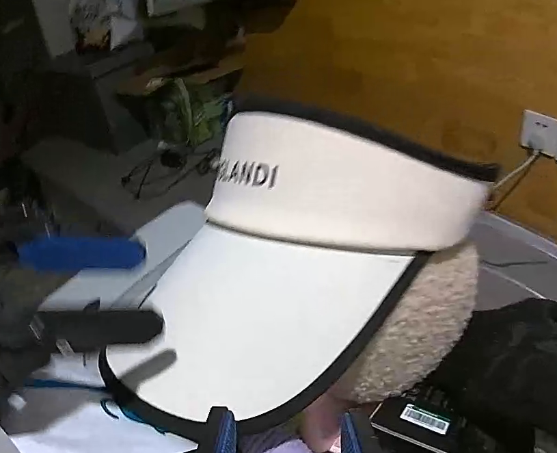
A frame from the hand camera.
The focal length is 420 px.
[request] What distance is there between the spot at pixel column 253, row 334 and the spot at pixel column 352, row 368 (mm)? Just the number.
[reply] 58
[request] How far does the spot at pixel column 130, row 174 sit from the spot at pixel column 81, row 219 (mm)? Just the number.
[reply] 240
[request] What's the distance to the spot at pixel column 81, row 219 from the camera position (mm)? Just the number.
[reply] 1217
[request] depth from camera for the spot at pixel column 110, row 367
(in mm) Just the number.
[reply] 184
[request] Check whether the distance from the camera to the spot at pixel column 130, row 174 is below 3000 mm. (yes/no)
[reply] Yes.
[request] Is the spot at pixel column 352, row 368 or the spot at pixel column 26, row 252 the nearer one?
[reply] spot at pixel column 26, row 252
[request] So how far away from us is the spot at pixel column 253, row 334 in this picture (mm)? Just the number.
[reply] 180
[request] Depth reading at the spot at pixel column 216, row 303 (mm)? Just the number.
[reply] 192
